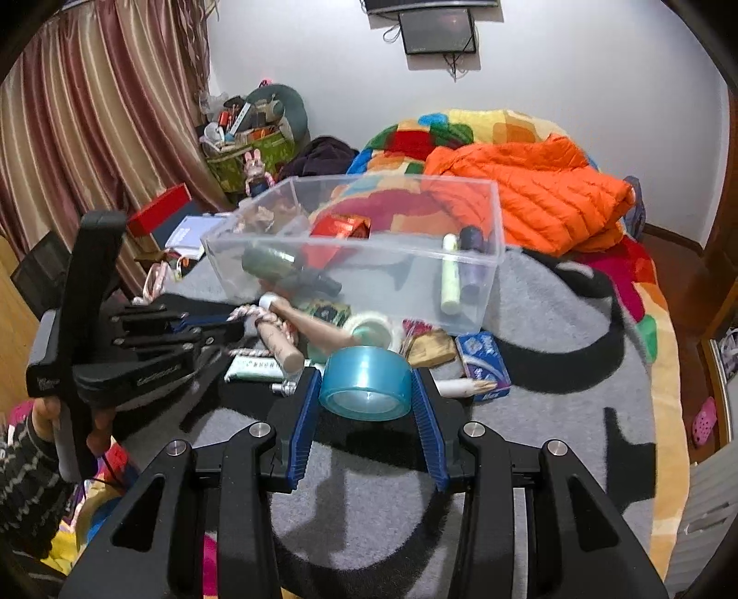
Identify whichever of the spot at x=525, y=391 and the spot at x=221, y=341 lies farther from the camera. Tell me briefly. Looks like the spot at x=221, y=341.
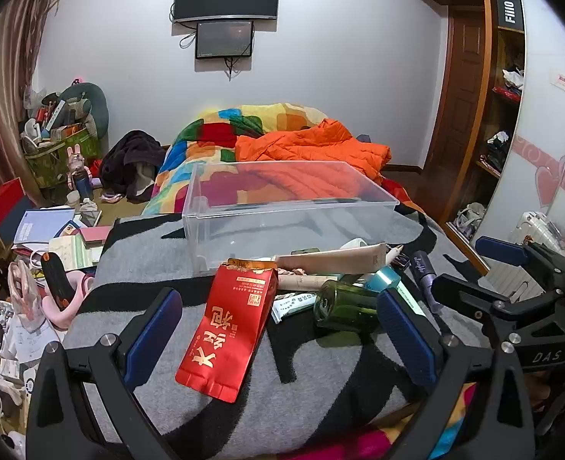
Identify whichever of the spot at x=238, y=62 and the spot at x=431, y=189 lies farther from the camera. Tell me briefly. Looks like the spot at x=431, y=189.
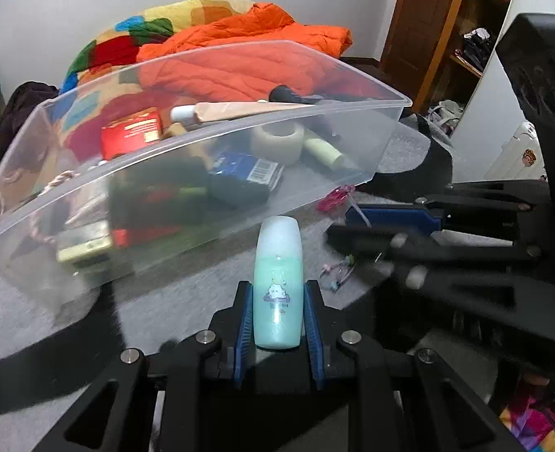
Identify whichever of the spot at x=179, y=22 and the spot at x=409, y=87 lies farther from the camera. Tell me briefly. Looks like the spot at x=409, y=87.
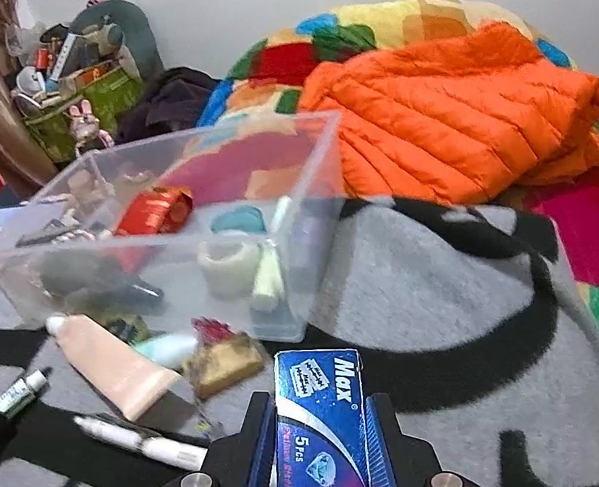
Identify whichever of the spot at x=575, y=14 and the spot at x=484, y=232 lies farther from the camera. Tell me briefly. Looks like the spot at x=575, y=14.
